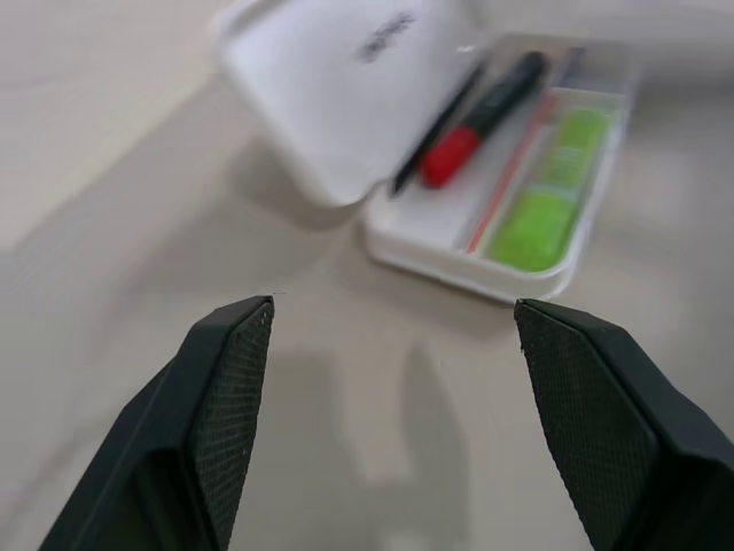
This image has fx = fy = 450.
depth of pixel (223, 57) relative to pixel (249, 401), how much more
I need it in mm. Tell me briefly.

From the viewpoint, pixel (223, 57) is farther than pixel (249, 401) by approximately 83 mm.

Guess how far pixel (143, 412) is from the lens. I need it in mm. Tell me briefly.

From where the picture was taken, pixel (143, 412) is about 61 mm away.

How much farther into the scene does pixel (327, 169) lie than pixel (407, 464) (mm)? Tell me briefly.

In this image, pixel (327, 169) is behind pixel (407, 464) by roughly 45 mm.

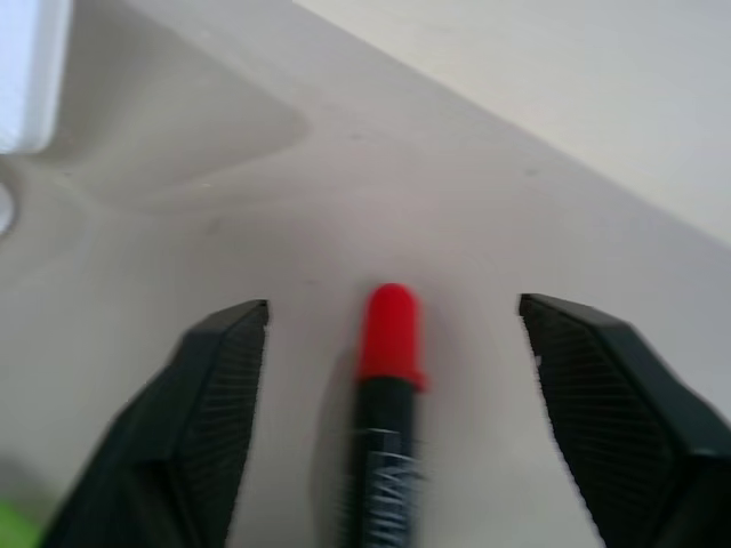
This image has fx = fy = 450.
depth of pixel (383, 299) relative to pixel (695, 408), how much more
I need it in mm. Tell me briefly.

From the viewpoint, pixel (383, 299) is farther than pixel (695, 408) by approximately 56 mm.

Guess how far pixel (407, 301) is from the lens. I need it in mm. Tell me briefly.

From where the picture was taken, pixel (407, 301) is about 116 mm away.

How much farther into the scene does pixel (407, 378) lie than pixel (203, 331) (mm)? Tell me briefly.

In this image, pixel (407, 378) is behind pixel (203, 331) by roughly 36 mm.

